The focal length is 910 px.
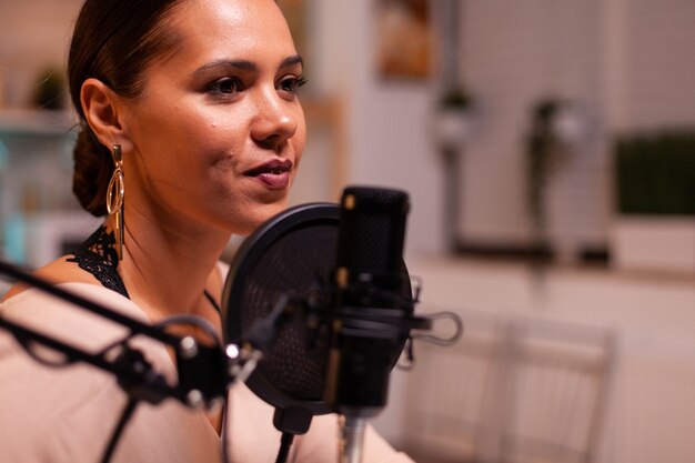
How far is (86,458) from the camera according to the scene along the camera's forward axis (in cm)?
71

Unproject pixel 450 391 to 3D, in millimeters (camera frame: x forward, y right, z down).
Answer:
(3680, 414, 645)

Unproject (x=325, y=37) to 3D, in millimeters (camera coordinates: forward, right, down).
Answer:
(4359, -104, -929)

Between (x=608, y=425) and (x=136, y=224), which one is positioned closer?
(x=136, y=224)

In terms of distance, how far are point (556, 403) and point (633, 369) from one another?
0.40m

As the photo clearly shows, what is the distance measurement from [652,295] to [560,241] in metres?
0.70

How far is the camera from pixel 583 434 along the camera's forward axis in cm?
310

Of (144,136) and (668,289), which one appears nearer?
(144,136)

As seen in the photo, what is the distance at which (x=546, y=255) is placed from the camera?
150 inches

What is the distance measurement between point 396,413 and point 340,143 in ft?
4.10

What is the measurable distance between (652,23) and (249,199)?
9.22 ft

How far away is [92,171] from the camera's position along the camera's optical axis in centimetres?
104

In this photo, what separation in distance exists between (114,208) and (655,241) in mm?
2541

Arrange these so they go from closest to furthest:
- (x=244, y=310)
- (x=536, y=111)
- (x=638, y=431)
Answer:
1. (x=244, y=310)
2. (x=638, y=431)
3. (x=536, y=111)

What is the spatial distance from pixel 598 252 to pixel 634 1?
100cm

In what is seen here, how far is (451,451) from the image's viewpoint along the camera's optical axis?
3.71 m

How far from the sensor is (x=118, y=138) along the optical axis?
0.91 meters

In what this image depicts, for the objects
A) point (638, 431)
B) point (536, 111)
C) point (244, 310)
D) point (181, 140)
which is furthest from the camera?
point (536, 111)

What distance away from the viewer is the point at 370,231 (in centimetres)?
54

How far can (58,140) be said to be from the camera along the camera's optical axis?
4.34 meters

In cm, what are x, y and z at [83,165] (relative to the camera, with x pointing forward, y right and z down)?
(104, -30, -8)

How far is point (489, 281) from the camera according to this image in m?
3.83

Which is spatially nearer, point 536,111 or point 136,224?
point 136,224
